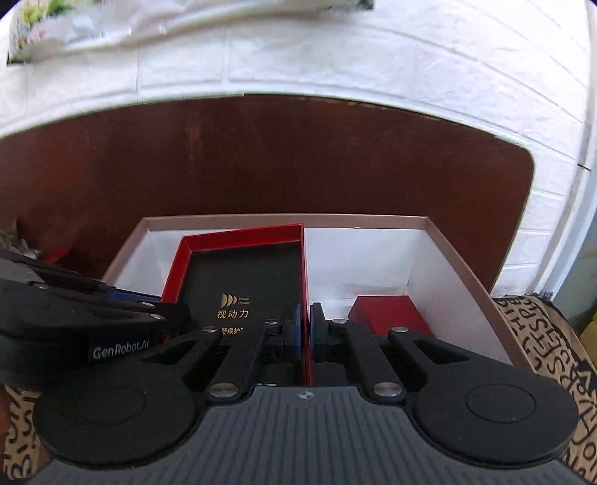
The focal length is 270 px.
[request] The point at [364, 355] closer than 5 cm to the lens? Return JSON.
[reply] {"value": false}
